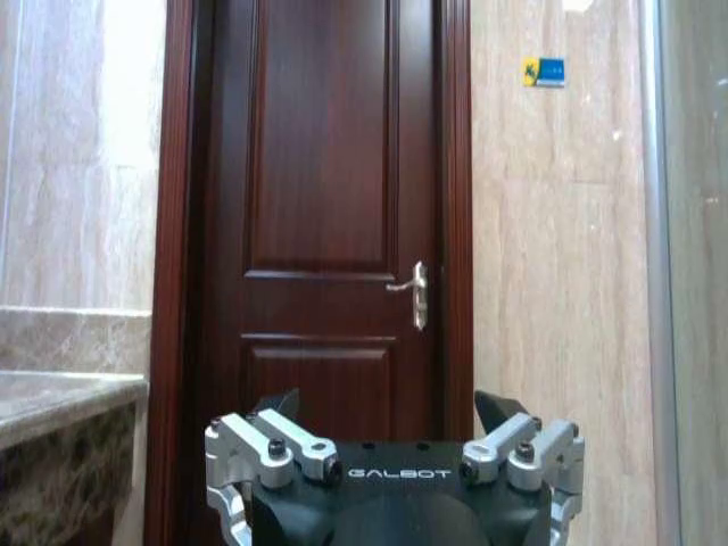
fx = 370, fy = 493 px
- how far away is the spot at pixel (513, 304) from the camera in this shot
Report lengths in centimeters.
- About 100.4 centimeters.
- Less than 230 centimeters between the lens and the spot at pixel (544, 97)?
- Yes.
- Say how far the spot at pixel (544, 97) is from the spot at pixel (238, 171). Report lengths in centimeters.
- About 89.9 centimeters.
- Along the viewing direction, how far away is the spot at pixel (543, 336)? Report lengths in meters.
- About 1.001 meters.
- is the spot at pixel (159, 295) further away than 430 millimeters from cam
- Yes.
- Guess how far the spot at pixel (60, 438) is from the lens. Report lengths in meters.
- About 0.676 meters.
